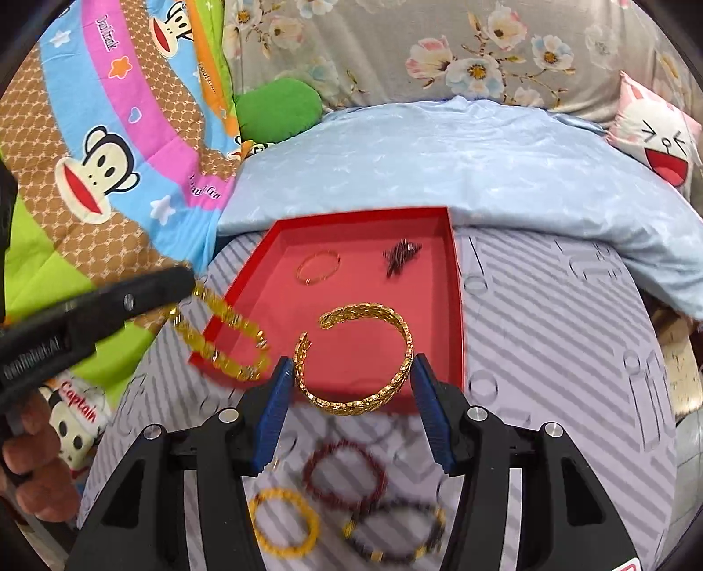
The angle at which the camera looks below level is 43 deg.
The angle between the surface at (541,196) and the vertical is 89 deg.
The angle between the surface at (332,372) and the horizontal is 5 deg.
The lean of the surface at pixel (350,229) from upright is 6 deg.
